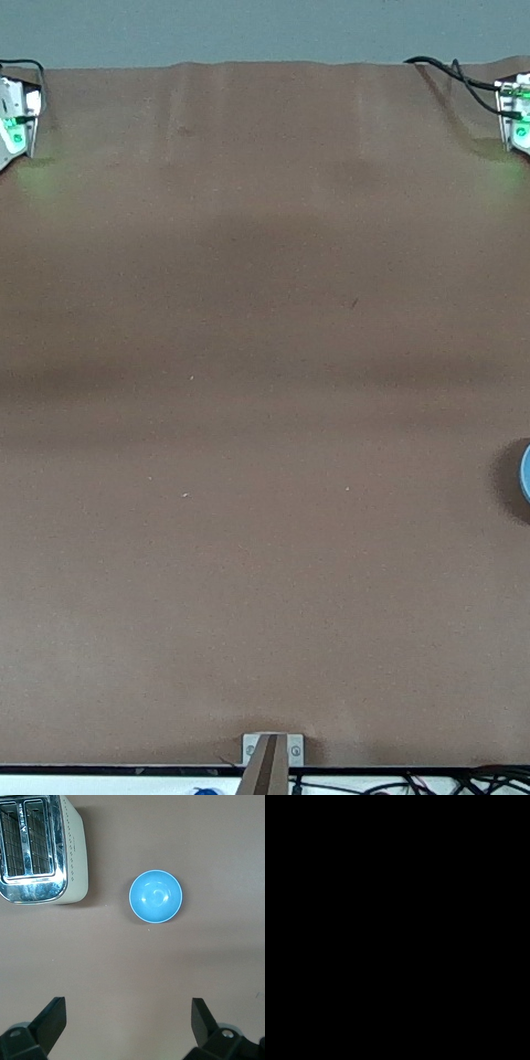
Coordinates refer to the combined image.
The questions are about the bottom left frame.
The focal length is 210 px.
### How deep is the blue bowl located at (156, 897) relative to the fingertips, in the gripper's pointing direction?
1. 42.8 centimeters 2. 22.4 centimeters
1. 42.8 centimeters

### How should I move, left or right, to get my gripper in line with the blue bowl located at (156, 897)?
1. right 2. left
1. right

